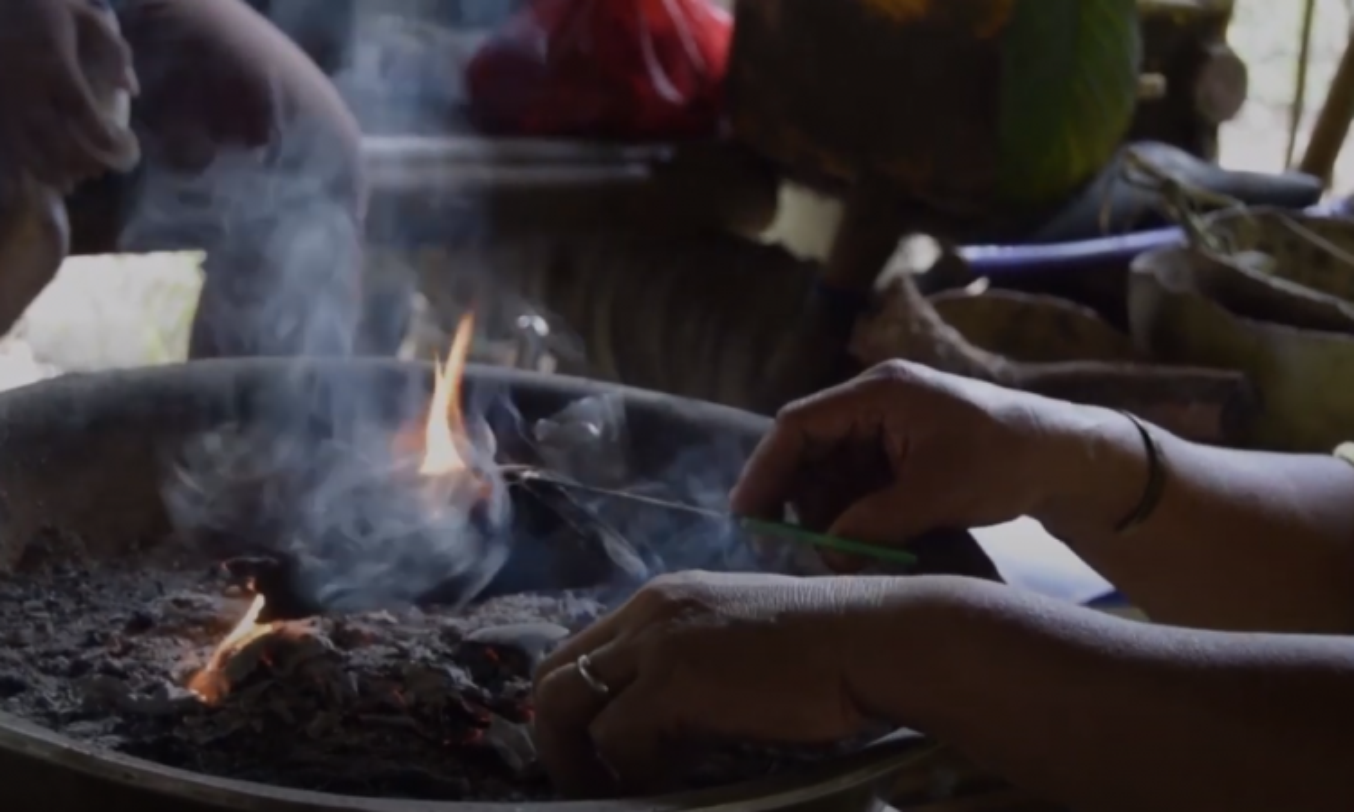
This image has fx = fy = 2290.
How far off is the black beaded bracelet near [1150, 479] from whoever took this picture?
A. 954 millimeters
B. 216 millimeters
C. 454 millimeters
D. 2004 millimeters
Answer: A
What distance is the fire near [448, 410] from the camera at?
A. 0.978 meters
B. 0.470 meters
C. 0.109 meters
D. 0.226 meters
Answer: A
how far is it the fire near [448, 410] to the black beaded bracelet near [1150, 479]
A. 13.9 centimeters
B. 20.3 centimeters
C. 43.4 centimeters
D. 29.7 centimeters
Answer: D
